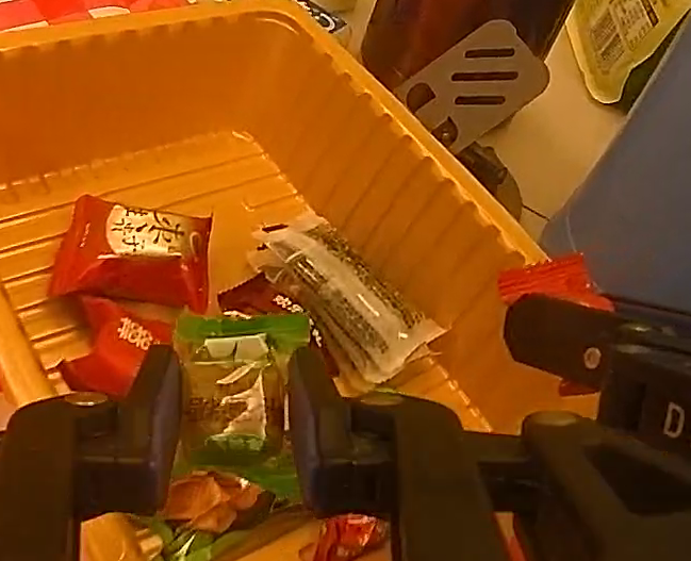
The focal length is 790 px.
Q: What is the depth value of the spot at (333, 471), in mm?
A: It's roughly 101 mm from the lens.
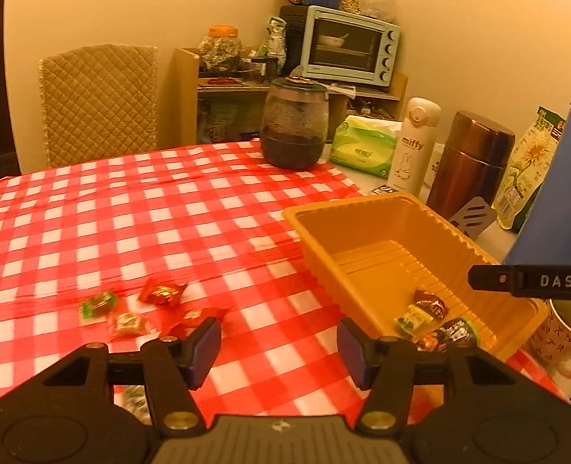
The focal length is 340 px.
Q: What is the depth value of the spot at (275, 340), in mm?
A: It's roughly 310 mm from the lens.
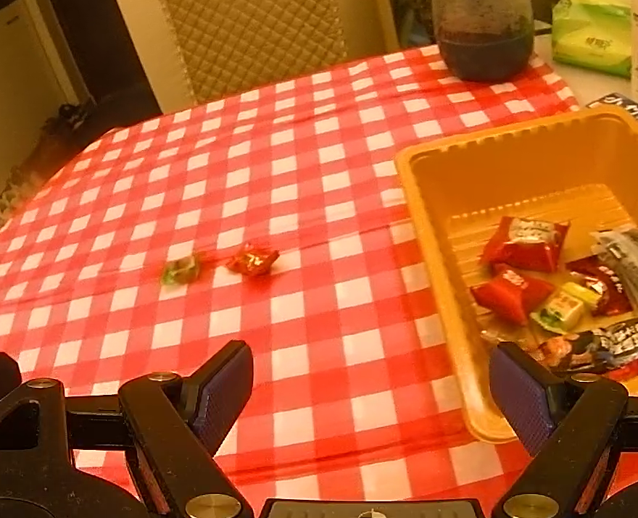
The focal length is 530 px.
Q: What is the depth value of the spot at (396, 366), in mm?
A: It's roughly 370 mm from the lens.
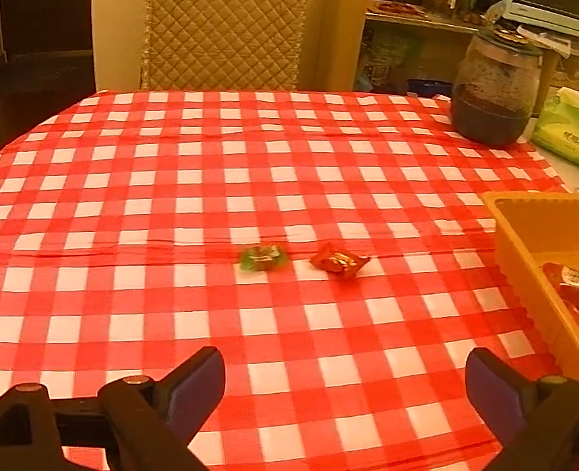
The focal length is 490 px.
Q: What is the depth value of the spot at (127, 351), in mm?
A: It's roughly 365 mm from the lens.
